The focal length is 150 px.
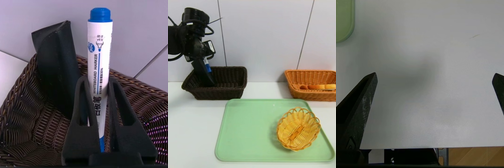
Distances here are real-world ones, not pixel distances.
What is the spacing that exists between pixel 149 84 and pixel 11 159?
0.845 ft

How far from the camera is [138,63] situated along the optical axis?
0.249m

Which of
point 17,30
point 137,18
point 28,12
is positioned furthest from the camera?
point 17,30

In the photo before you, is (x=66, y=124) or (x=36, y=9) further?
(x=66, y=124)

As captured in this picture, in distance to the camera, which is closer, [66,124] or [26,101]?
[26,101]

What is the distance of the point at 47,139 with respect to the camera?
30.1 centimetres

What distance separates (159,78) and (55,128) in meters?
0.222

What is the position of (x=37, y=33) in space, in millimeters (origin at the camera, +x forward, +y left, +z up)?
(237, 72, 79)

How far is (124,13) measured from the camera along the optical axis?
185 millimetres

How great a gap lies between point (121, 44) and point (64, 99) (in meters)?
0.130

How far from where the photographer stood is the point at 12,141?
9.25 inches

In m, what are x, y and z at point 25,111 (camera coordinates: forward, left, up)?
(0.265, 0.103, -0.048)

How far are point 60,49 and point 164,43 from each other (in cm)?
14.3

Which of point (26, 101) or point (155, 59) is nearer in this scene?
point (155, 59)

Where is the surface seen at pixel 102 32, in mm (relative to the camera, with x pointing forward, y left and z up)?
(93, -12, 32)

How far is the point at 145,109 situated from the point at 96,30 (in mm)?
277

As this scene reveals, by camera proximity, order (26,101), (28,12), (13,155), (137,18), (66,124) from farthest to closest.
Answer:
(66,124) → (26,101) → (28,12) → (13,155) → (137,18)

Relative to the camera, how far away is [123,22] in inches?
7.74

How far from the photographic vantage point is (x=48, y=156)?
25.8 centimetres

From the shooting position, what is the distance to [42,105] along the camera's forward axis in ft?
1.039

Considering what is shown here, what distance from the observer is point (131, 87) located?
279 mm

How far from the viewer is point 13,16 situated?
258 mm

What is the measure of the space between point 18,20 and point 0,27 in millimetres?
60
